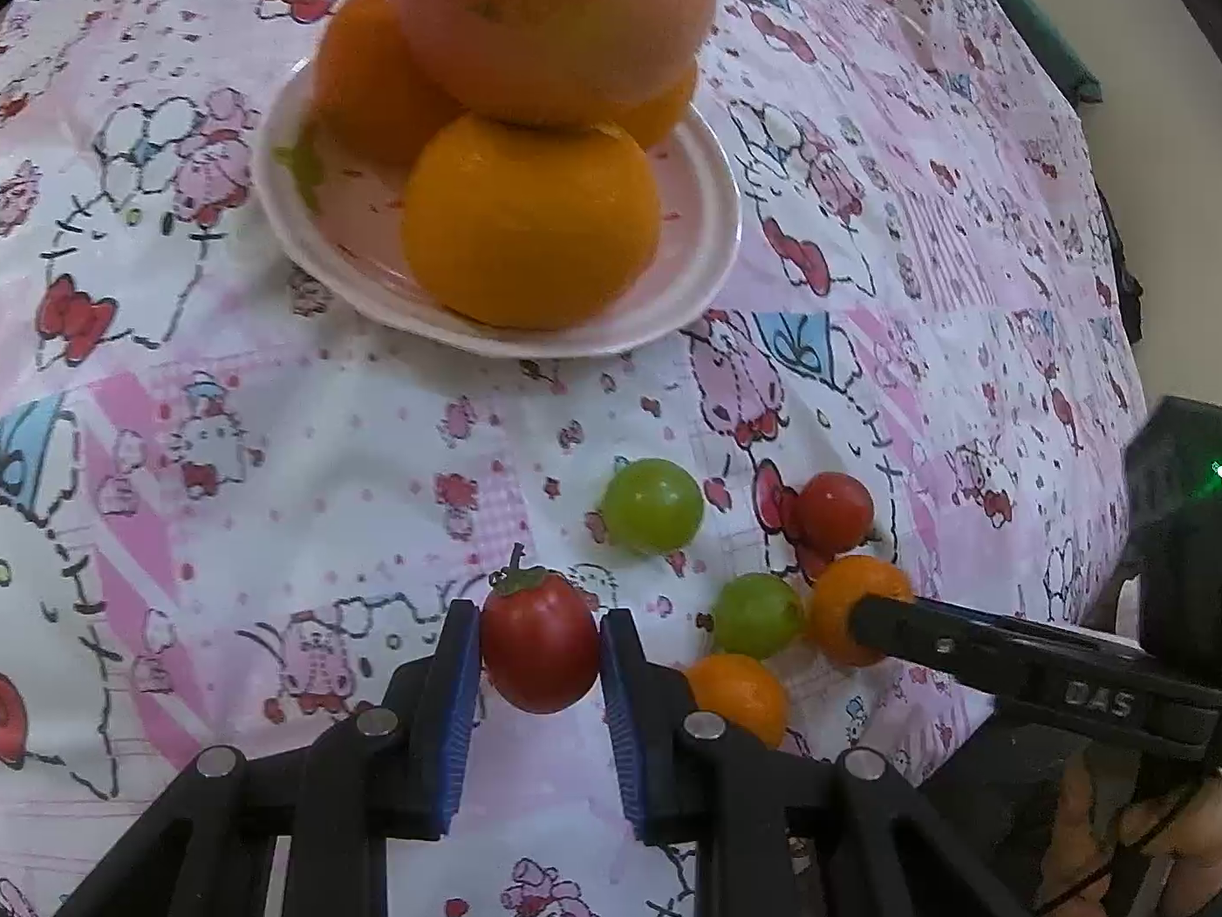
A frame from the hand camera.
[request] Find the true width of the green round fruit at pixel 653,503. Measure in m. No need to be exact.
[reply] Maybe 0.03 meters.
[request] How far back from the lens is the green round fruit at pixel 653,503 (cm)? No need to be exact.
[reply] About 17 centimeters.
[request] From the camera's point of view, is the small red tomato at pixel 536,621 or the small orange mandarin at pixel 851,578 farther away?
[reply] The small orange mandarin is further.
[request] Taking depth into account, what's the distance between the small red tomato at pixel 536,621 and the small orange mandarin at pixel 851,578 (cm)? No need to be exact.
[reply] Close to 13 centimeters.
